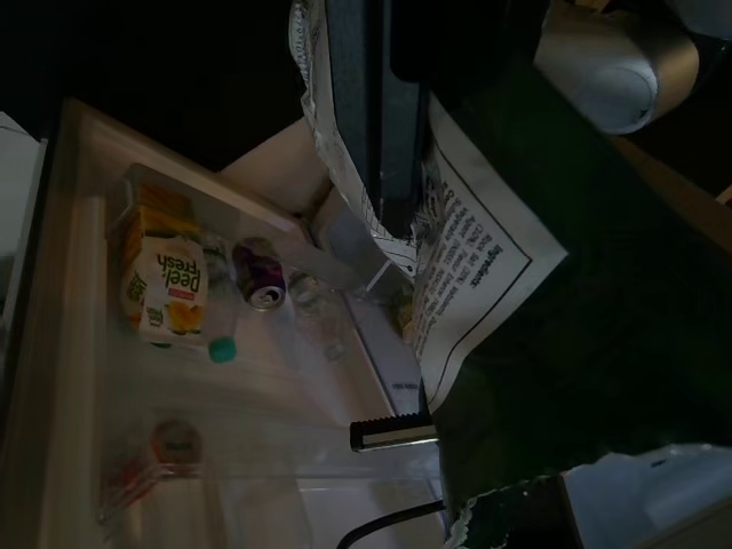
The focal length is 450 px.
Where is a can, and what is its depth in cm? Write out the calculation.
Location: (260, 279)
Edges: (236, 278), (281, 269)
Apparent size = √((281 − 236)² + (278 − 269)²) = 46 px
Physical size ≈ 6.7 cm
Distance = focal length × physical size / apparent size = 450 × 6.7 / 46 = 65.5 cm
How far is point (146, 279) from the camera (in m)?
0.475
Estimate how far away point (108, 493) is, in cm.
33.2
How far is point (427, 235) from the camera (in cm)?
7.9
